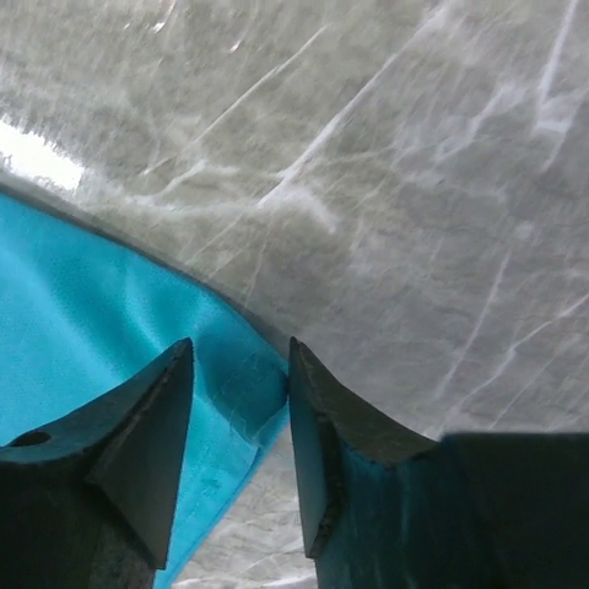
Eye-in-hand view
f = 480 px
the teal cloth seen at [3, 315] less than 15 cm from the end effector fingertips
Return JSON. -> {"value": true}
